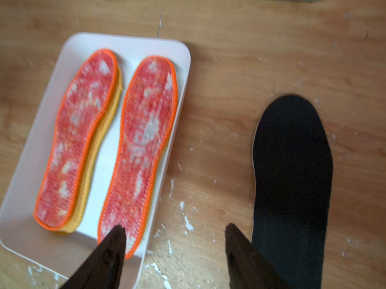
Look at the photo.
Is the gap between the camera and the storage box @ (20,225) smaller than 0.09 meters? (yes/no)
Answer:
no
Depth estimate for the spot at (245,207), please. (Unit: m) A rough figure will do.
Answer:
0.20 meters
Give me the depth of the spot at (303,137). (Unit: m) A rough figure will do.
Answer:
0.20 meters
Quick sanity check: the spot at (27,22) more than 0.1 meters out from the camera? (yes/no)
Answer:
yes
